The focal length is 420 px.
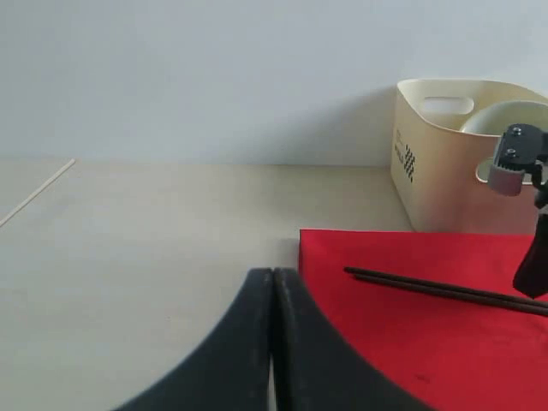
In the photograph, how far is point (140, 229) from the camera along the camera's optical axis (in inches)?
20.66

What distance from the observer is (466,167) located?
1.466 feet

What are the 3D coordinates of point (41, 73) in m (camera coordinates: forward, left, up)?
(0.655, 0.355, 0.174)

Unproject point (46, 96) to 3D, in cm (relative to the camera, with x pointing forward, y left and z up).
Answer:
(67.1, 35.6, 14.2)

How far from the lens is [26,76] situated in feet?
2.16

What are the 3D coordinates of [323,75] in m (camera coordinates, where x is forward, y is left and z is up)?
(0.633, -0.076, 0.166)

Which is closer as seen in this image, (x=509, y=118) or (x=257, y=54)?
(x=509, y=118)

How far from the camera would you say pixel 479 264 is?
17.50 inches

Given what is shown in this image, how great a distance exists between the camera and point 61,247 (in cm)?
49.1

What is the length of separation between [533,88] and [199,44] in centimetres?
49.7

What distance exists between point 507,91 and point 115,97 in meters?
0.58

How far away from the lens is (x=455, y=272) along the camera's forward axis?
435 mm

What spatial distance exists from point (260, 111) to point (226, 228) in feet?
0.72

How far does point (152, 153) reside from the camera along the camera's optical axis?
70.3 cm

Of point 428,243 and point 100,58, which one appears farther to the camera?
point 100,58

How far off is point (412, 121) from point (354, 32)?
170mm

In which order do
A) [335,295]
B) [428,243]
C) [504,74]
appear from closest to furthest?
[335,295] < [428,243] < [504,74]

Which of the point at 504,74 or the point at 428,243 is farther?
the point at 504,74

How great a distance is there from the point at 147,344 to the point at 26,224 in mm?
277

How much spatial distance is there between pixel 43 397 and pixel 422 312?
12.60 inches

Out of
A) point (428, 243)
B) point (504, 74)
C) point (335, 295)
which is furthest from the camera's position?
point (504, 74)

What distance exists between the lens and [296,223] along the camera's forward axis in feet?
1.77

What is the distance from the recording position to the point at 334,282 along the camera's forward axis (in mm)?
420
